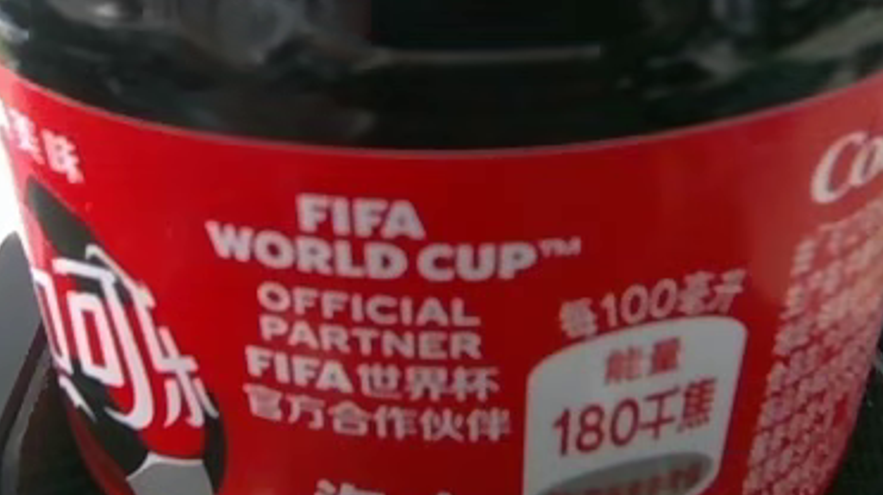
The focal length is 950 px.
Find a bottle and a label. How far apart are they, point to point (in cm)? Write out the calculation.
Bottle: pixel (389, 315), depth ≈ 5.2 cm
Label: pixel (420, 398), depth ≈ 5.3 cm
Difference across the image ≈ 0.5 cm
Depth difference = 5.3 - 5.2 = 0.1 cm
Total distance = √(difference across the image² + depth difference²) = √(0.5² + 0.1²) = 0.5 cm
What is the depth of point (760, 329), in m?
0.054
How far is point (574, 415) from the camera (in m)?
0.053
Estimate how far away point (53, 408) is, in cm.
6.6
